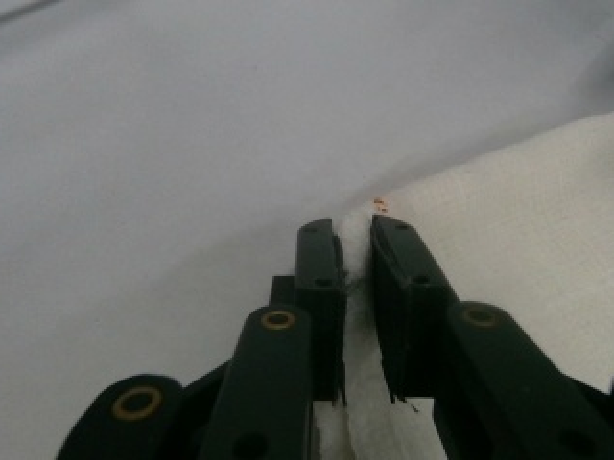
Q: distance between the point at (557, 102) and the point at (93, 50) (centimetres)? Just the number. 16.8
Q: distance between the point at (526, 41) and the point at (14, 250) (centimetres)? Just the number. 19.7
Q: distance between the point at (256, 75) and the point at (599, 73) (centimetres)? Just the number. 14.6
